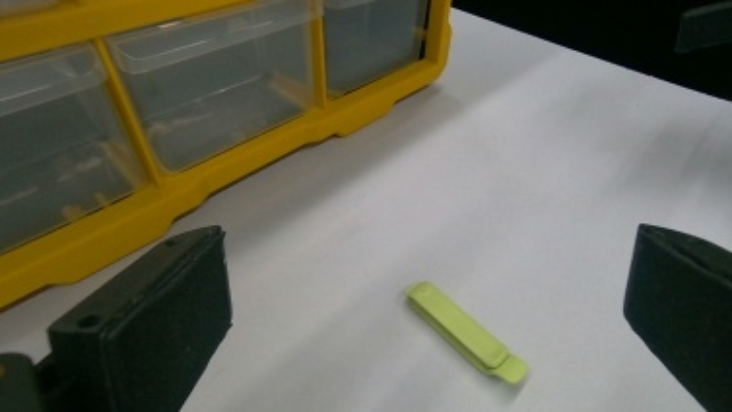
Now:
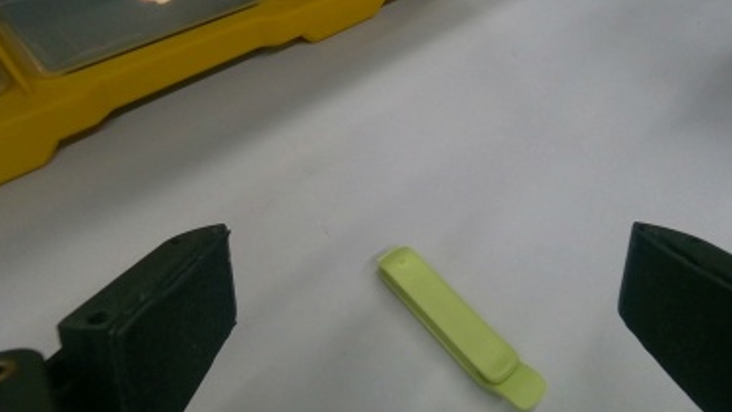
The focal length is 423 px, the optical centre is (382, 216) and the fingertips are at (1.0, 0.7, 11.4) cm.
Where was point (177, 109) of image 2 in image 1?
[249, 192]
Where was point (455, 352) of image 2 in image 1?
[463, 349]
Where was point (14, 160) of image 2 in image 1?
[147, 233]
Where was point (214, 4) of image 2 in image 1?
[274, 117]
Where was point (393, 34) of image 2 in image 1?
[402, 126]
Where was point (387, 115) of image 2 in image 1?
[403, 188]
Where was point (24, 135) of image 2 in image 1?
[155, 215]
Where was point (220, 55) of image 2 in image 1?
[278, 152]
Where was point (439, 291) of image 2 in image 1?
[451, 309]
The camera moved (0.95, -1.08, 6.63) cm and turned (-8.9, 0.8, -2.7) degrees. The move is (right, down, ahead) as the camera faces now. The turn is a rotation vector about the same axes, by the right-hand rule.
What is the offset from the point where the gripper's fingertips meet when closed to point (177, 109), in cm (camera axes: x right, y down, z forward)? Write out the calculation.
In image 1: (249, 192)
Lens distortion: small
With the camera's turn undone = (249, 192) rotated by (8.9, -0.8, 2.7) degrees = (242, 118)
Shift in x = 242 - 177 = 65 px
Pixels from centre = 242 - 382 = -140 px
Depth = (focal length * move right - pixels from centre * move ahead) / shift = (423 * 0.95 - (-140) * 6.63) / 65 = (401.85 - (-928.2)) / 65 = 1330.05 / 65 = 20.5 cm
Right of the camera = (x - centre x) * depth / focal length = (177 - 382) * 20.5 / 423 = -9.9 cm
Down from the camera = (y - centre y) * depth / focal length = (109 - 216) * 20.5 / 423 = -5.2 cm
From the fingertips = (right, down, depth) - fingertips = (-9.9, -5.2, 20.5) - (1.0, 0.7, 11.4) = (-10.9, -5.9, 9.1) cm
If I closed now, would that point be between the fingertips? no
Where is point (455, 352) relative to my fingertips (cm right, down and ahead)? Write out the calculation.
In image 1: (463, 349)
Lens distortion: small
With the camera's turn undone = (463, 349) rotated by (8.9, -0.8, 2.7) degrees = (450, 283)
Shift in y = 283 - 352 = -69 px
Pixels from centre = 283 - 216 = 67 px
Depth = (focal length * move down - pixels from centre * move ahead) / shift = (423 * (-1.08) - 67 * 6.63) / (-69) = (-456.84 - 444.21) / (-69) = -901.05 / (-69) = 13.1 cm
Right of the camera = (x - centre x) * depth / focal length = (455 - 382) * 13.1 / 423 = 2.3 cm
Down from the camera = (y - centre y) * depth / focal length = (352 - 216) * 13.1 / 423 = 4.2 cm
From the fingertips = (right, down, depth) - fingertips = (2.3, 4.2, 13.1) - (1.0, 0.7, 11.4) = (1.3, 3.5, 1.7) cm
If I closed now, would that point be between the fingertips? no
